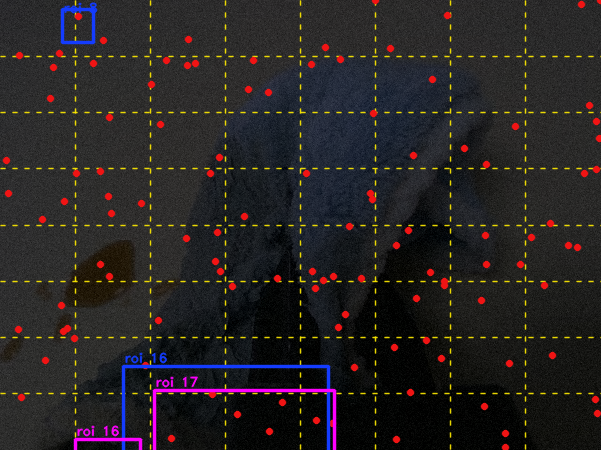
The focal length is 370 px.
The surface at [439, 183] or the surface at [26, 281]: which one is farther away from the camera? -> The surface at [26, 281]
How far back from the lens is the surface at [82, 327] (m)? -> Around 0.155 metres
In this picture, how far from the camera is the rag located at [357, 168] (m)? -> Around 0.084 metres
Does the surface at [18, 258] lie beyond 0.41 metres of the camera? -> Nope
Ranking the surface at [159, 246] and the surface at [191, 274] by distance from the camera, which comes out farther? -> The surface at [159, 246]
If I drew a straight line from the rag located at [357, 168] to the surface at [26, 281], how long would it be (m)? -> Around 0.186 metres
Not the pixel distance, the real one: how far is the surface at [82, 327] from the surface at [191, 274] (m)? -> Around 0.079 metres
